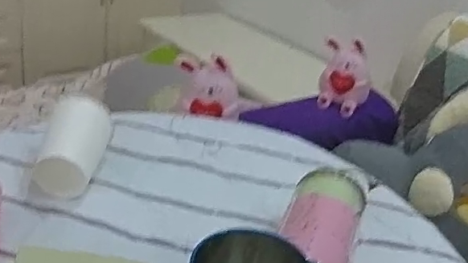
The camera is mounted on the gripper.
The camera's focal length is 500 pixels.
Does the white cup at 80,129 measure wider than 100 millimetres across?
nope
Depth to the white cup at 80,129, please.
46.9 centimetres
